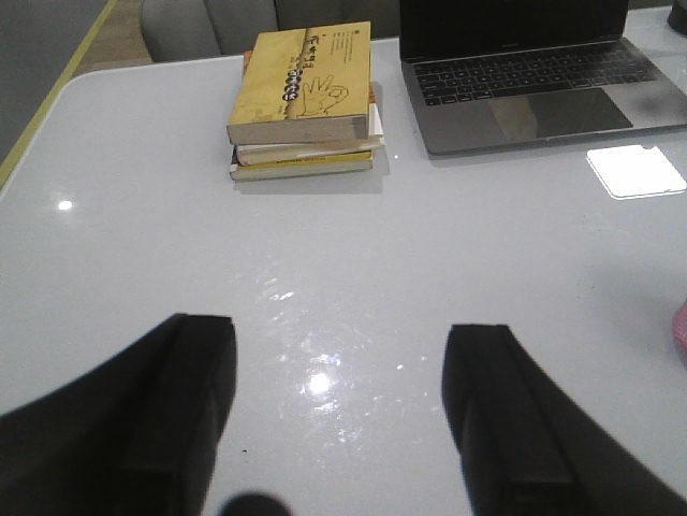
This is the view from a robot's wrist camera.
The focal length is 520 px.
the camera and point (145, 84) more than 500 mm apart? yes
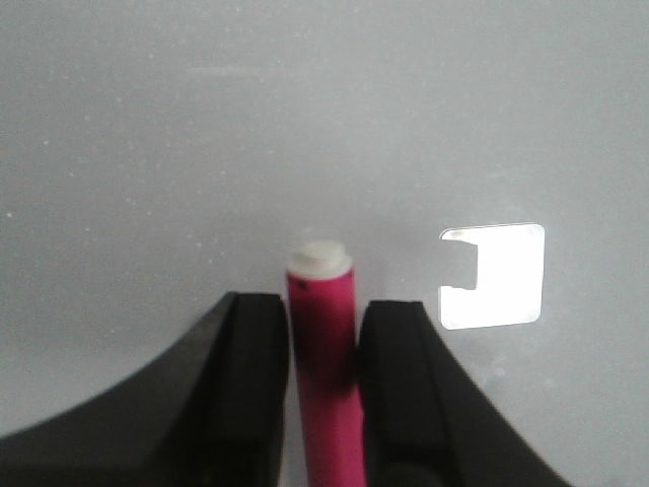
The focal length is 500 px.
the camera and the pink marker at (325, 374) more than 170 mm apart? no
